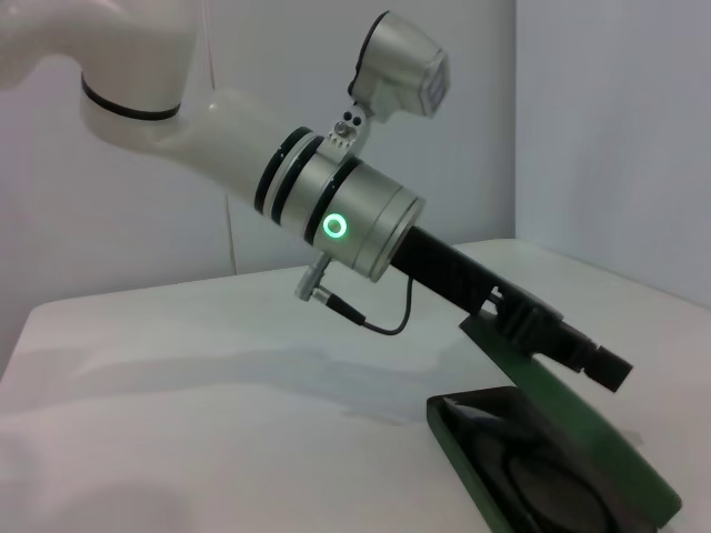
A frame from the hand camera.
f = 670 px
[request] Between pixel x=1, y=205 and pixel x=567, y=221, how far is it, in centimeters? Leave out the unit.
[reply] 60.0
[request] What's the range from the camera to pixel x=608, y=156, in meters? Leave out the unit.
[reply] 0.683
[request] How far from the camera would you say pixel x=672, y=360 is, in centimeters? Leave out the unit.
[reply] 53.1
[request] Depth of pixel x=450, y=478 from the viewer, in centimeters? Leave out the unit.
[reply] 39.2
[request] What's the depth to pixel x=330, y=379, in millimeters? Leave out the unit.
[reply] 514
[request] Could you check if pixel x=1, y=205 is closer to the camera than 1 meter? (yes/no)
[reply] Yes
